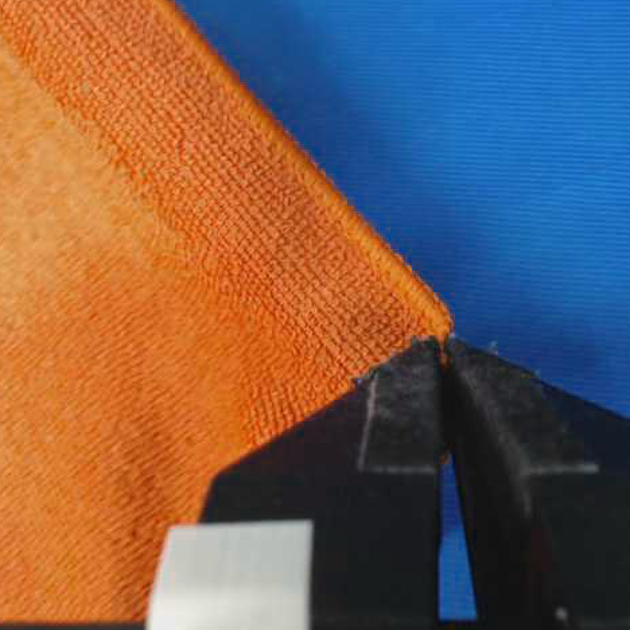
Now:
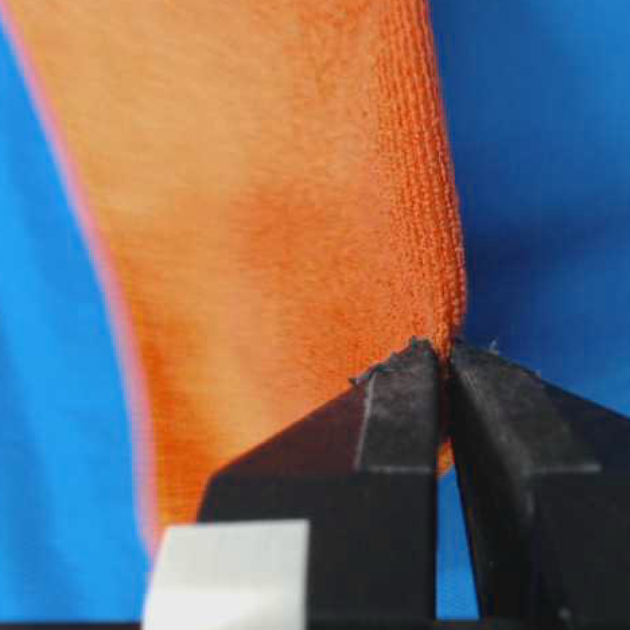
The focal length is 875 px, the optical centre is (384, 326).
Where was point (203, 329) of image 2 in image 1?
out of view
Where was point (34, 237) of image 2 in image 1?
out of view
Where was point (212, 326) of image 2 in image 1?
out of view
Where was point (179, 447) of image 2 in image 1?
out of view
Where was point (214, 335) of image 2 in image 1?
out of view
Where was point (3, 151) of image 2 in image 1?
out of view
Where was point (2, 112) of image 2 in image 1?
out of view
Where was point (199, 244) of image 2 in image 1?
out of view
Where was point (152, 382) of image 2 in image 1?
out of view
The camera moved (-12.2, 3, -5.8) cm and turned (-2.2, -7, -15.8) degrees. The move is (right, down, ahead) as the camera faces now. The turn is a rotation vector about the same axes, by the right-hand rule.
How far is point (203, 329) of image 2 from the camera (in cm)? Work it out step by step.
Same point in image 1: out of view, so can't triangulate
Estimated depth ~ 25.6 cm
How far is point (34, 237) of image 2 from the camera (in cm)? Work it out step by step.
Same point in image 1: out of view, so can't triangulate
Estimated depth ~ 28.1 cm
